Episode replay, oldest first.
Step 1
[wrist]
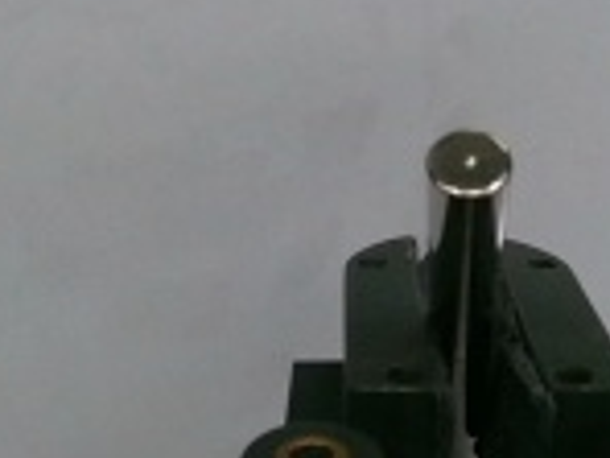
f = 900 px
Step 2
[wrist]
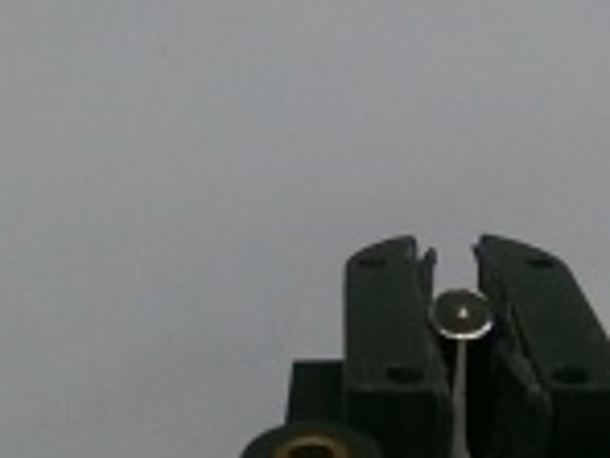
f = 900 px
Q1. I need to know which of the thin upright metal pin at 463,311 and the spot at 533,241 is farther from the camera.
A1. The spot at 533,241 sits farther back.

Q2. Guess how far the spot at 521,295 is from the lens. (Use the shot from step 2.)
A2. Close to 0.092 m.

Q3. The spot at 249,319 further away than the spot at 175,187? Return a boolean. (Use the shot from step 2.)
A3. False

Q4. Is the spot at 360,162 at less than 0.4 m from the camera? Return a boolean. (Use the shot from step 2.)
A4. True

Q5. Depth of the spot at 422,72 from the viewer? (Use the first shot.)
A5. It's roughly 0.162 m from the lens.

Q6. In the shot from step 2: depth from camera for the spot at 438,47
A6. It's about 0.221 m away.

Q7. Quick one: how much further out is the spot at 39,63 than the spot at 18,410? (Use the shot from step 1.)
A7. Estimated 0.040 m.

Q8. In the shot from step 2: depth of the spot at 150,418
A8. It's 0.158 m away.

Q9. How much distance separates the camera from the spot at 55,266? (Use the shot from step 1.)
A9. The camera is 0.149 m from the spot at 55,266.

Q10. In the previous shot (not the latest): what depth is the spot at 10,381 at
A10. 0.139 m, roughly.

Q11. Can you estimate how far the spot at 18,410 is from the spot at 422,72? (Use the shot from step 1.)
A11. About 0.089 m apart.

